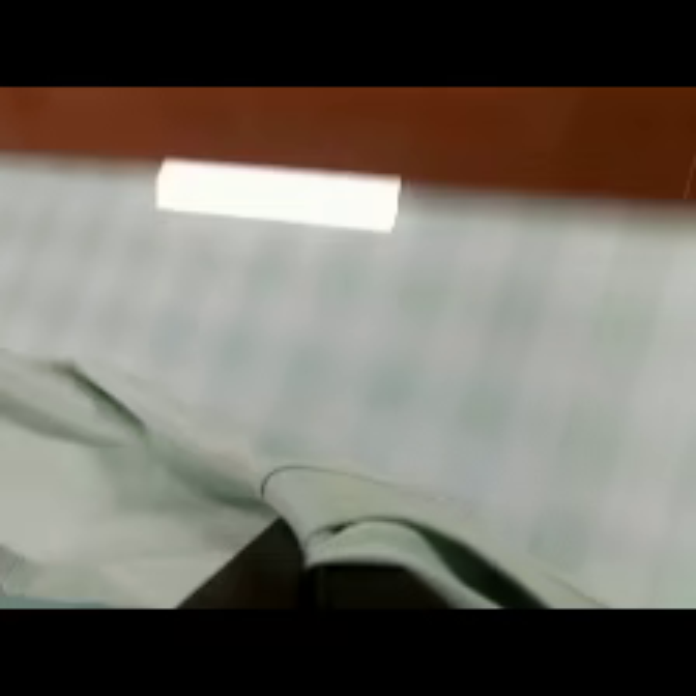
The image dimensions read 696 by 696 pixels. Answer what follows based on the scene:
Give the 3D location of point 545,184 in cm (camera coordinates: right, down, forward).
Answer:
(21.1, -17.6, 61.8)

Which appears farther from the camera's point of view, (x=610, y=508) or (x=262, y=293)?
(x=262, y=293)

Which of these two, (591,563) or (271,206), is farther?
(271,206)

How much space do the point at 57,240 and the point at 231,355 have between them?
27.4cm

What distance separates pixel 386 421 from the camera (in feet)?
1.910

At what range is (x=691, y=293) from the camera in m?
0.523

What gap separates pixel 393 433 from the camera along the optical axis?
0.576 meters

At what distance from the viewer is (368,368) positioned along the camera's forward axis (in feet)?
2.006

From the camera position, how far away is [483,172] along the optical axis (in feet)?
2.137

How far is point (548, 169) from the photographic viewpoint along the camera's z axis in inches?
24.52

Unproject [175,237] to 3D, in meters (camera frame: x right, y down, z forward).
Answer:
(-0.130, -0.155, 0.733)

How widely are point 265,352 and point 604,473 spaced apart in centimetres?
30.3

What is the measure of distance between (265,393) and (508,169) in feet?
0.969

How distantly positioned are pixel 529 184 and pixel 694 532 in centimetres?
31.9

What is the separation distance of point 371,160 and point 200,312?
22.3cm

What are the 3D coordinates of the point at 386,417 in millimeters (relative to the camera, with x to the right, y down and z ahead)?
(70, 25, 583)

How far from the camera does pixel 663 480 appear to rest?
0.487 metres

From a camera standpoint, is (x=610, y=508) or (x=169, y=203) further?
(x=169, y=203)

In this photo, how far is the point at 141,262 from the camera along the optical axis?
2.415ft

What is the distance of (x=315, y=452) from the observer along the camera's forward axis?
0.594 meters

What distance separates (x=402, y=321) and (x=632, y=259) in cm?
18.5
